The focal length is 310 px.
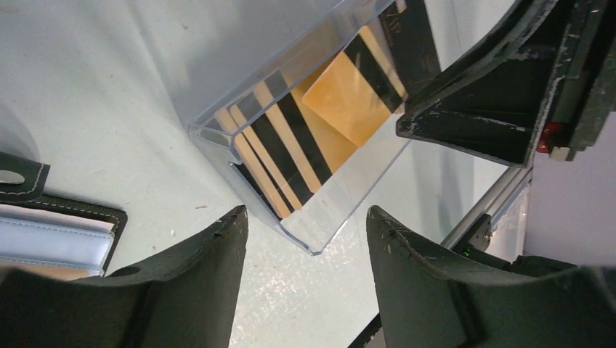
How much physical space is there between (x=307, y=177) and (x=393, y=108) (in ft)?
0.277

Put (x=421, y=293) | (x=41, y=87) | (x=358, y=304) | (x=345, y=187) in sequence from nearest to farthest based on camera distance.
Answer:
1. (x=421, y=293)
2. (x=41, y=87)
3. (x=345, y=187)
4. (x=358, y=304)

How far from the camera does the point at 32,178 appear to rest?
4.71 inches

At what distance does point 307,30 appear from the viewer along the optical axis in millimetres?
221

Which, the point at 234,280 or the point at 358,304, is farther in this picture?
the point at 358,304

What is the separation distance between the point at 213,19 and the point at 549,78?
0.596 ft

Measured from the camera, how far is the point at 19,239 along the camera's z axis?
0.457ft

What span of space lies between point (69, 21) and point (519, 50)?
0.710 feet

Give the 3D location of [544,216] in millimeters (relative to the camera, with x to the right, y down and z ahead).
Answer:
(510, 92, 674)

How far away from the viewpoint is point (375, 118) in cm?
22.9

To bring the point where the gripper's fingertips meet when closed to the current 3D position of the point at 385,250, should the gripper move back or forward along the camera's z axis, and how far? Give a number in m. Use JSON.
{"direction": "back", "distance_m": 0.040}

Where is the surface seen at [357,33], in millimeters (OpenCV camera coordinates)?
(26, -76, 168)

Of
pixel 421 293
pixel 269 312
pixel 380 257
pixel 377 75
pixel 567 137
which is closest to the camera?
pixel 421 293

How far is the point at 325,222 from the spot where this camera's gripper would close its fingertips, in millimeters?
133

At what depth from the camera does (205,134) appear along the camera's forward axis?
0.188 m

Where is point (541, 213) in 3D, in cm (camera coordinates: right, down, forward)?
(50.4, 8.5, 67.4)

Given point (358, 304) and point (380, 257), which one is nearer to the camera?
point (380, 257)

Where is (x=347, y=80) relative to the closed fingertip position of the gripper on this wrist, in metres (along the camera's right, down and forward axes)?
(0.024, -0.075, 0.038)

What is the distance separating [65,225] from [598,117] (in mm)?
264

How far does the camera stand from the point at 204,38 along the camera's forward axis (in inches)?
7.08

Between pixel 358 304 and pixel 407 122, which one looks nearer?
pixel 407 122

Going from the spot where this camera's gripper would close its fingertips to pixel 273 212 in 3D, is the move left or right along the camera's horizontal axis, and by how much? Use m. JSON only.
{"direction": "left", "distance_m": 0.023}

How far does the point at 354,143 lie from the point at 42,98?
0.598ft

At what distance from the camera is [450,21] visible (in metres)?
0.338

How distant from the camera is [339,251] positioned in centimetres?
30.1

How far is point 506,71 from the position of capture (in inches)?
6.49

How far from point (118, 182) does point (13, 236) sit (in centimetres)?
4.7
